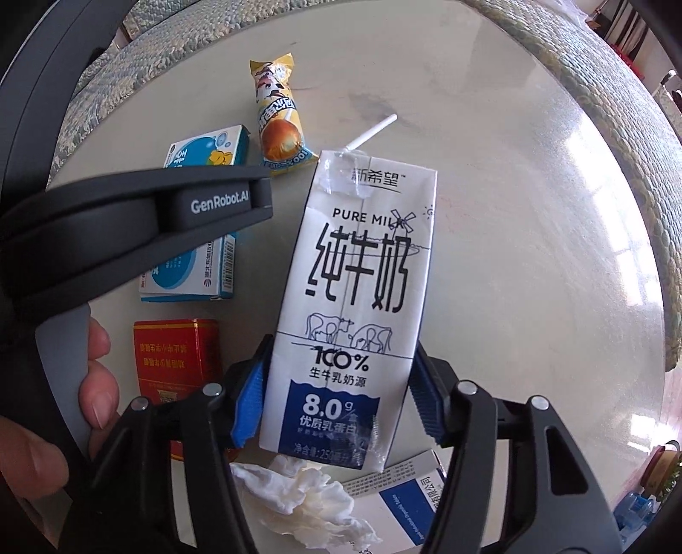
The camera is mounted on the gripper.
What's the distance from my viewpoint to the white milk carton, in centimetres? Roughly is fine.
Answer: 9
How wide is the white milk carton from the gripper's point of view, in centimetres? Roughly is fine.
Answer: 5
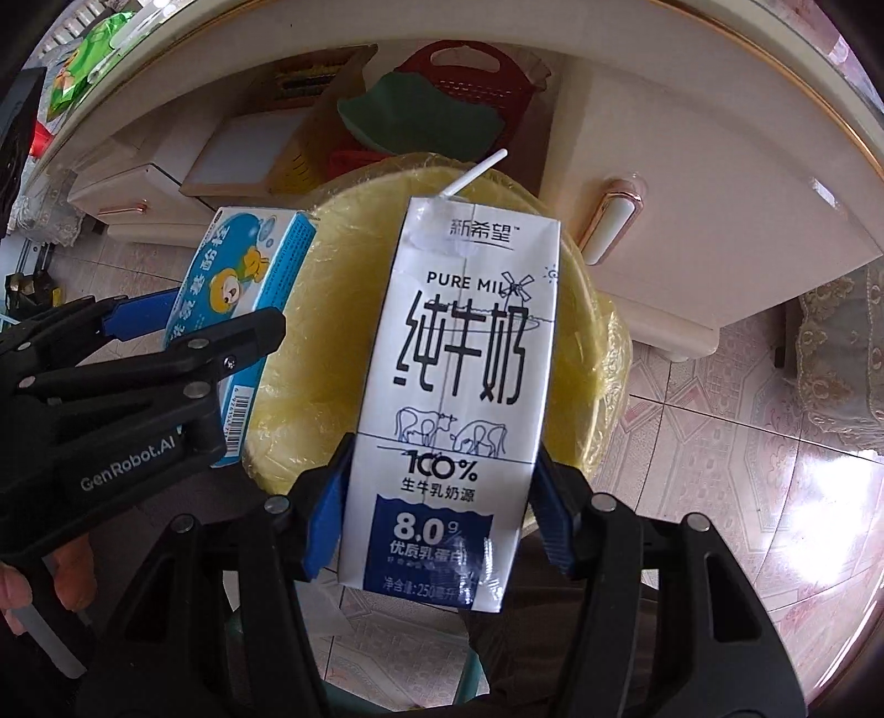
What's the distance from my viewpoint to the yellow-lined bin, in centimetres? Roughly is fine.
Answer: 29
